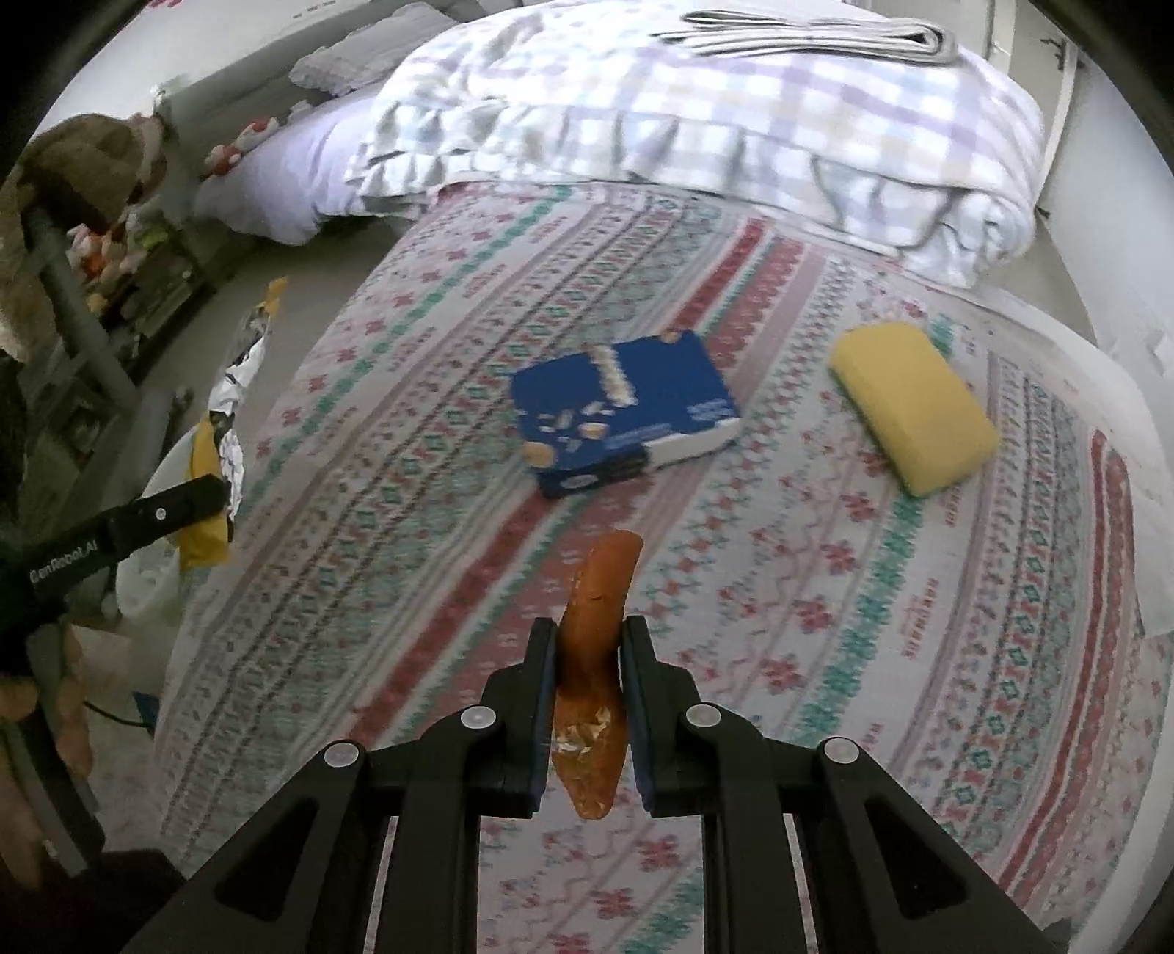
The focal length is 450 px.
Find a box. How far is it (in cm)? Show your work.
Location: (605, 412)
Endpoints: (522, 440), (721, 376)
Size in pixels = √((721 - 522)² + (440 - 376)²) = 209 px
True size ≈ 9.0 cm
Depth = focal length · true size / size in pixels = 450 · 9.0 / 209 = 19.4 cm
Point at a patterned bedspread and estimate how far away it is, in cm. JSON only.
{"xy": [963, 630], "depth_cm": 14.9}
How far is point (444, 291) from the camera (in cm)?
27.0
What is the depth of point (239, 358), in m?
0.157
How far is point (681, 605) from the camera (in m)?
0.173
